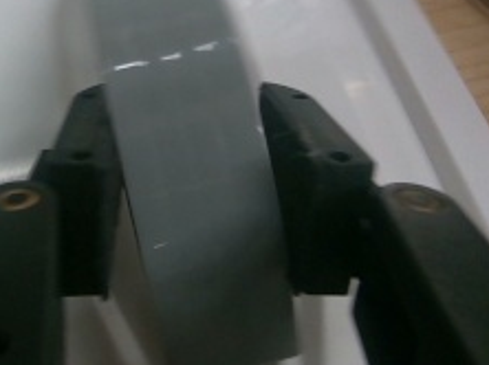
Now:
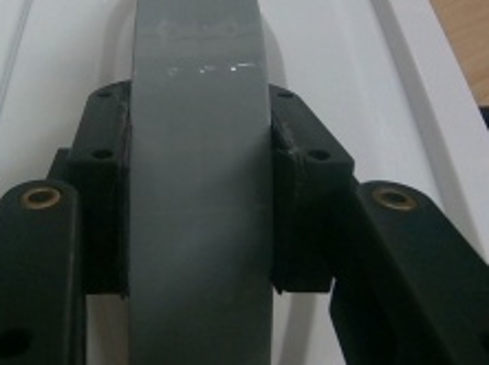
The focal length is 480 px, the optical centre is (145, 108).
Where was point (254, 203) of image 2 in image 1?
moved
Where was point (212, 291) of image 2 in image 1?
moved
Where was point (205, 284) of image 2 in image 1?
moved
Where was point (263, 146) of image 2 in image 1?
moved
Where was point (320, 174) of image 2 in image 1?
on the gripper
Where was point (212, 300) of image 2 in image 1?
moved
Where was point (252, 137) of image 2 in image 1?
moved
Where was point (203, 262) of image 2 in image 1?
moved
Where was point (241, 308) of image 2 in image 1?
moved
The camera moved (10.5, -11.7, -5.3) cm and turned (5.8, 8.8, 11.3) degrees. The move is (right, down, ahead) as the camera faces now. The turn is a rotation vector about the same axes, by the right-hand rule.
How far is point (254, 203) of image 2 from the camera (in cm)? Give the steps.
In image 1: it moved, so can't triangulate
Depth ~ 8.7 cm
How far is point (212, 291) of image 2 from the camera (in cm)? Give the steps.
In image 1: it moved, so can't triangulate
Depth ~ 8.6 cm
